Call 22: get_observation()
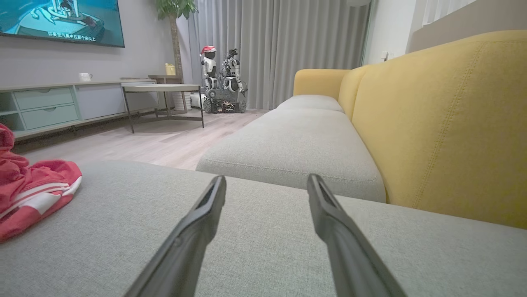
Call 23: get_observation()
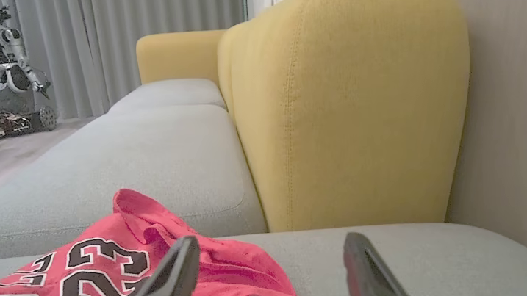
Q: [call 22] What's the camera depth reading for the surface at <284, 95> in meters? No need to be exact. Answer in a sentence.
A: Its depth is about 3.6 m.
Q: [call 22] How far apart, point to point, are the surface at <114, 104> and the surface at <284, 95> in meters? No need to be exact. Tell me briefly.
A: Just about 2.5 m.
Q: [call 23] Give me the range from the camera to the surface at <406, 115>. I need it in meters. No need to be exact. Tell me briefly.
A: 0.6 m, roughly.
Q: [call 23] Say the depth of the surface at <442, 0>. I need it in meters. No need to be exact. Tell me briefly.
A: 0.5 m.
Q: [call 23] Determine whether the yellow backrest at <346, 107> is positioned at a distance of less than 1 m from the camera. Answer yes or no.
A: yes
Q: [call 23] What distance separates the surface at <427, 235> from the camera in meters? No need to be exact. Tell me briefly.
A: 0.4 m.
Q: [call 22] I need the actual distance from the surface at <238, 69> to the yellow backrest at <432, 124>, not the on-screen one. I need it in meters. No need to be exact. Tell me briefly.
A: Somewhere around 3.3 m.
